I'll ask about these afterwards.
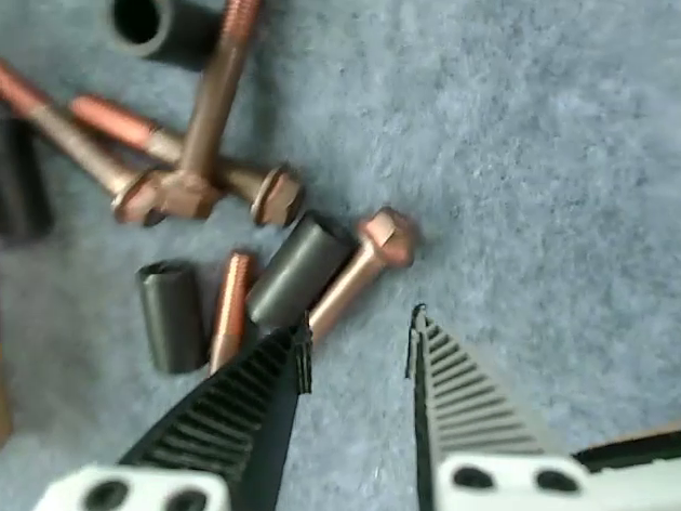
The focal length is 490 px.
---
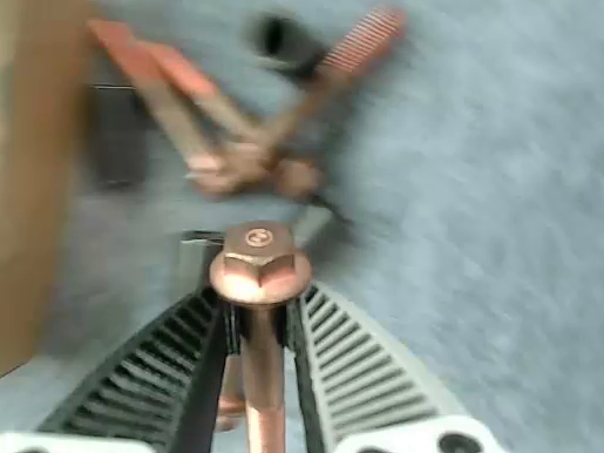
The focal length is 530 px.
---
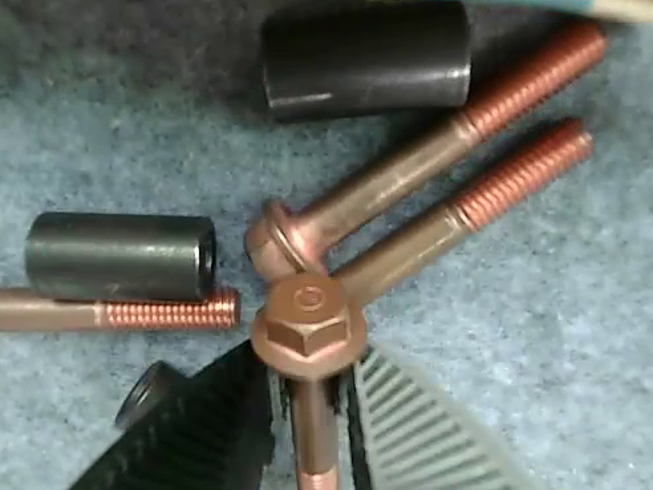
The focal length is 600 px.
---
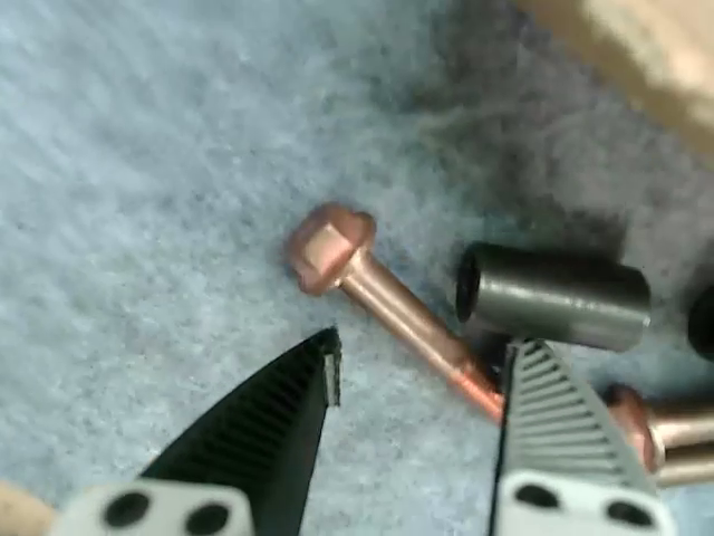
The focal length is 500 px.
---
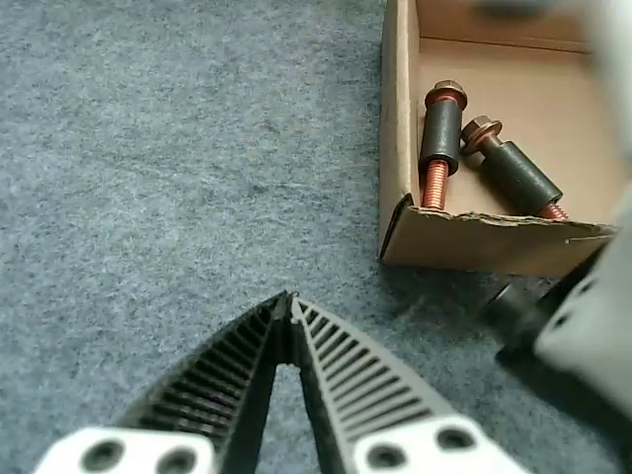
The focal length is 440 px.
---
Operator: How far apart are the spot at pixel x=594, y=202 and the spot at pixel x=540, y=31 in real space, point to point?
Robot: The direct distance between the spot at pixel x=594, y=202 and the spot at pixel x=540, y=31 works out to 111 mm.
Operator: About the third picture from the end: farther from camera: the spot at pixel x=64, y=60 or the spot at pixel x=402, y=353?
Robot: Depth comparison of the spot at pixel x=64, y=60 and the spot at pixel x=402, y=353: the farther is the spot at pixel x=402, y=353.
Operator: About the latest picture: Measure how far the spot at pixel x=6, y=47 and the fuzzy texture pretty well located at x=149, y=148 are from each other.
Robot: The straight-line distance between the spot at pixel x=6, y=47 and the fuzzy texture pretty well located at x=149, y=148 is 121 mm.
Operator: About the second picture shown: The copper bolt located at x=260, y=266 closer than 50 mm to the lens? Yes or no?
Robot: no
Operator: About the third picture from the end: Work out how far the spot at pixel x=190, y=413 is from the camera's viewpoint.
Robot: The picture puts the spot at pixel x=190, y=413 at a depth of 101 mm.
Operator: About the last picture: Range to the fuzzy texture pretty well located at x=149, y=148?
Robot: By my estimate, the fuzzy texture pretty well located at x=149, y=148 is 224 mm from the camera.
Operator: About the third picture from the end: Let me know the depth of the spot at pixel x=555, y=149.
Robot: The camera is separated from the spot at pixel x=555, y=149 by 116 mm.
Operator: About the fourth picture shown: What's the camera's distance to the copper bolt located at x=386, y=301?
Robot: The depth of the copper bolt located at x=386, y=301 is 111 mm.
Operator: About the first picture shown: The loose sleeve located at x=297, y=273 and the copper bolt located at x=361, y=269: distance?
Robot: Measured point to point, the loose sleeve located at x=297, y=273 and the copper bolt located at x=361, y=269 are 19 mm apart.
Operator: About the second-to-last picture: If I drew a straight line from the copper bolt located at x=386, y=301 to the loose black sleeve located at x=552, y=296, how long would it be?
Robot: The actual distance between the copper bolt located at x=386, y=301 and the loose black sleeve located at x=552, y=296 is close to 34 mm.
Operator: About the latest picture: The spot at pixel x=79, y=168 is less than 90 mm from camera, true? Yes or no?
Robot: no
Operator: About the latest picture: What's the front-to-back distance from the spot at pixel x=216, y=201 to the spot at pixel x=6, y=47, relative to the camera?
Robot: Behind the spot at pixel x=216, y=201, at a greater camera distance, sits the spot at pixel x=6, y=47, by 47 mm.
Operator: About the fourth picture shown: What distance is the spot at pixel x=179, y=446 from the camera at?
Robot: The picture puts the spot at pixel x=179, y=446 at a depth of 89 mm.
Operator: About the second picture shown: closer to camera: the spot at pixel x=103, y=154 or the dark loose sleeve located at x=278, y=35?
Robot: In the comparison between the spot at pixel x=103, y=154 and the dark loose sleeve located at x=278, y=35, the closer to the camera is the dark loose sleeve located at x=278, y=35.
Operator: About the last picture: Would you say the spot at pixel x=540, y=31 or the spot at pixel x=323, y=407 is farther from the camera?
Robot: Of the pair the spot at pixel x=540, y=31 and the spot at pixel x=323, y=407, the one farther out is the spot at pixel x=540, y=31.
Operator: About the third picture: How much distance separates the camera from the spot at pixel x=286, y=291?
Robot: In camera coordinates, the spot at pixel x=286, y=291 has a depth of 107 mm.
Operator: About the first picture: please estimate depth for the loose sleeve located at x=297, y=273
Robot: The picture puts the loose sleeve located at x=297, y=273 at a depth of 143 mm.
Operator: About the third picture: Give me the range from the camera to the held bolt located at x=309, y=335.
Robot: Relative to the camera, the held bolt located at x=309, y=335 sits at a depth of 102 mm.
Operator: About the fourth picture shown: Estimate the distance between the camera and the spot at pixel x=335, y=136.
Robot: The camera sees the spot at pixel x=335, y=136 at a depth of 102 mm.
